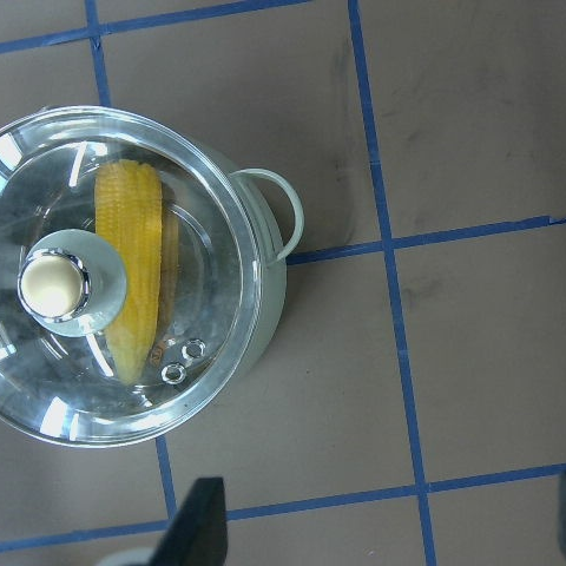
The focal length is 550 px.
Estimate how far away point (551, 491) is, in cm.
52.5
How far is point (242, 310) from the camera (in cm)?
39.4
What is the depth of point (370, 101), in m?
0.505
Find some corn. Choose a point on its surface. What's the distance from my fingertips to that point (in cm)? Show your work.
Where the fingertips would meet: pixel (388, 484), depth ≈ 16.0 cm
Corn: pixel (127, 185), depth ≈ 41.9 cm
Ahead = object depth - fingertip depth = 41.9 - 16.0 = 25.9 cm
Right of the fingertips ≈ -18.3 cm
Down from the fingertips ≈ -13.2 cm
Total distance = √(ahead² + right² + down²) = √(25.9² + (-18.3)² + (-13.2)²) = 34.4 cm
